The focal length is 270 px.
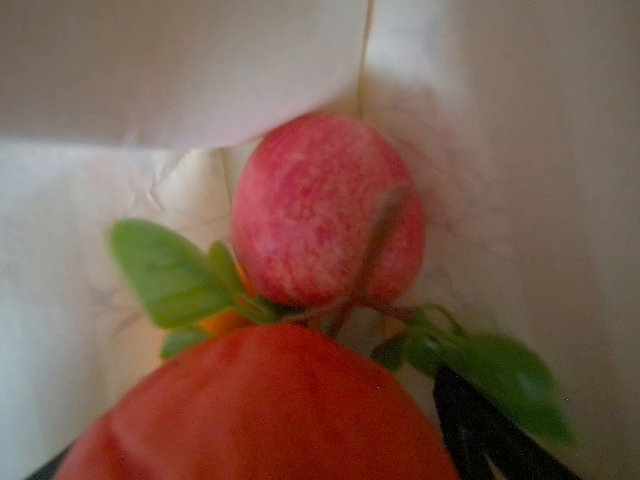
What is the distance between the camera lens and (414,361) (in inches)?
4.52

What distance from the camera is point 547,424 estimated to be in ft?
0.349

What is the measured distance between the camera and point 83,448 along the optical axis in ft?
0.202

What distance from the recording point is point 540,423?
0.106 meters

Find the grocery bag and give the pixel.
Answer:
[58,249]

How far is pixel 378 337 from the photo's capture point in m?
0.120

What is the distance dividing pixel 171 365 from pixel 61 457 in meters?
0.029

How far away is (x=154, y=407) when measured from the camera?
0.235 ft

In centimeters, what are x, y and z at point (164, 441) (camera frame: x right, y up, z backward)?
(-3.8, -4.6, -6.4)

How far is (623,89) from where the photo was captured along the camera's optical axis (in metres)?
0.090

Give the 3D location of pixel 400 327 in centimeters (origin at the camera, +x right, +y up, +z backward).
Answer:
(3.4, -3.5, -11.9)

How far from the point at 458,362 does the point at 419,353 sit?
0.014m

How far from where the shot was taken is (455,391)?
91 millimetres
